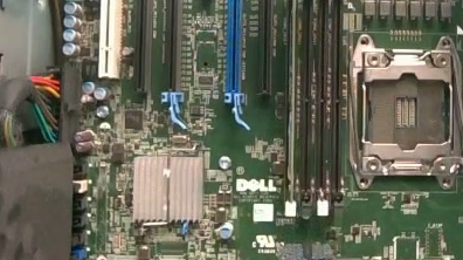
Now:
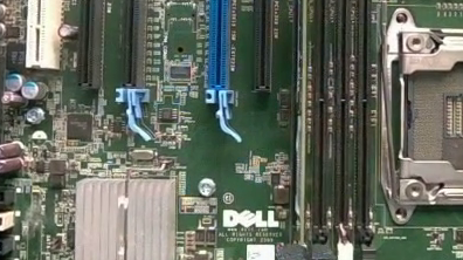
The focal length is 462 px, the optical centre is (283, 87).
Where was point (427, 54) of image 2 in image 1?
[382, 67]
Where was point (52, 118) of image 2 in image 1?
[113, 113]
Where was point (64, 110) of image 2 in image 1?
[123, 107]
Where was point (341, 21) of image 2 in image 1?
[321, 44]
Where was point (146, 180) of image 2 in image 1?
[182, 158]
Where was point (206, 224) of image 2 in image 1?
[224, 189]
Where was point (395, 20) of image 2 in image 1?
[360, 43]
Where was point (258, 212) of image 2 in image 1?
[262, 180]
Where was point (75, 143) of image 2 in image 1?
[130, 131]
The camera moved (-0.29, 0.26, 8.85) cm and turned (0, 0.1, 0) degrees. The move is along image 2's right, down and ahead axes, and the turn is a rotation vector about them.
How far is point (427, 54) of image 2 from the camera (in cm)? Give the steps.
Match in image 1: (382, 67)
Lens distortion: small
Corrected for the turn = (382, 67) rotated by (0, -0.1, 0) degrees = (381, 67)
Shift in x = 381 - 427 = -46 px
Pixels from centre = 381 - 283 = 98 px
Depth = (focal length * move right - pixels from centre * move ahead) / shift = (462 * (-0.29) - 98 * 8.85) / (-46) = (-133.98 - 867.3) / (-46) = -1001.28 / (-46) = 21.8 cm
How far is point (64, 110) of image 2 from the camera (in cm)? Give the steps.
Match in image 1: (123, 107)
Lens distortion: small
Corrected for the turn = (123, 107) rotated by (0, -0.1, 0) degrees = (122, 107)
Shift in x = 122 - 64 = 58 px
Pixels from centre = 122 - 283 = -161 px
Depth = (focal length * move right - pixels from centre * move ahead) / shift = (462 * (-0.29) - (-161) * 8.85) / 58 = (-133.98 - (-1424.85)) / 58 = 1290.87 / 58 = 22.3 cm
